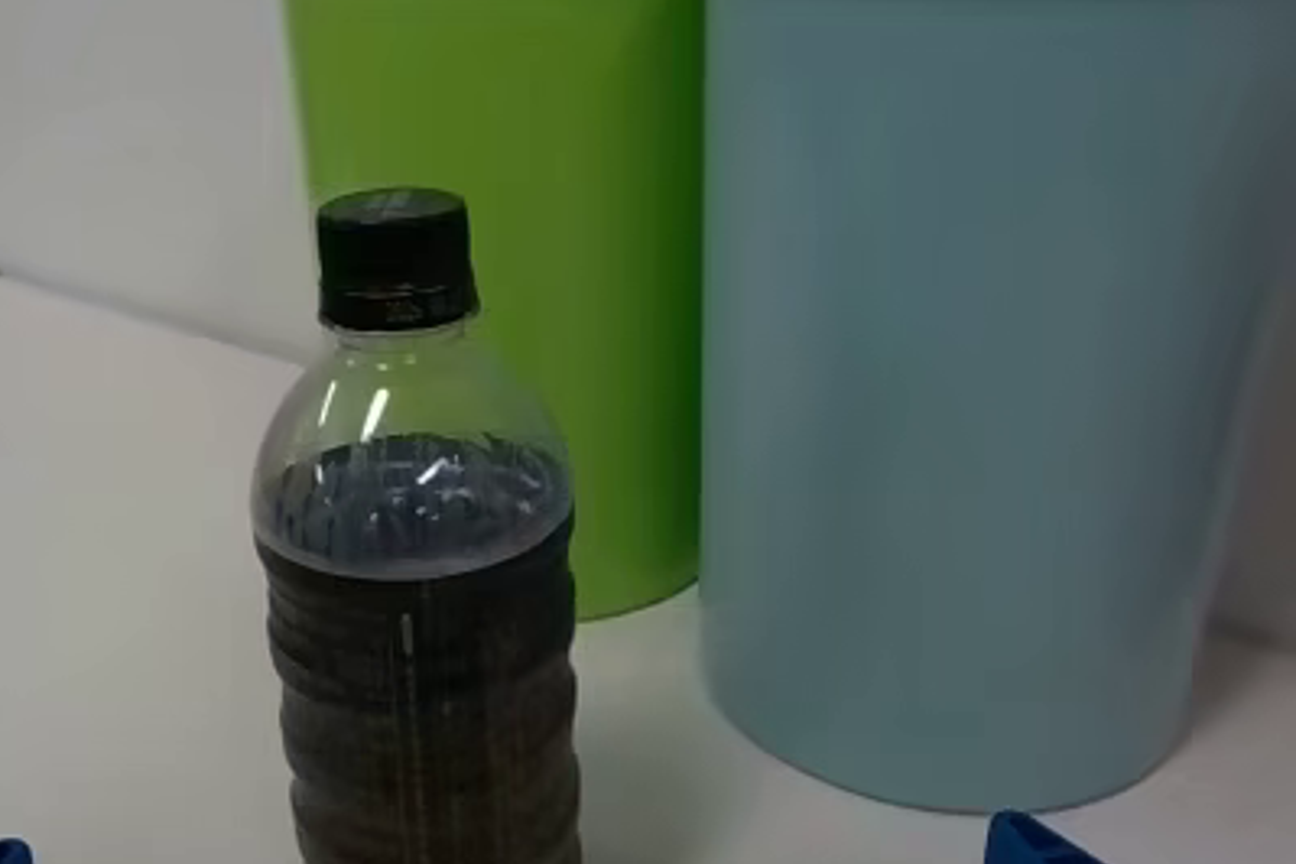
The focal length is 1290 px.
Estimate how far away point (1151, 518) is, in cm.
31.4
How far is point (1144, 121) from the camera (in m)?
0.26
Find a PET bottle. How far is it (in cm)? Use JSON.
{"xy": [414, 625], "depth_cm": 24.9}
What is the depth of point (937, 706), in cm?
33.9
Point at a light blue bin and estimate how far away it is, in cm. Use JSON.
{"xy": [992, 362], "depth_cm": 29.2}
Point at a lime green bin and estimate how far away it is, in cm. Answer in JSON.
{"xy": [498, 238], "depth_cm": 37.9}
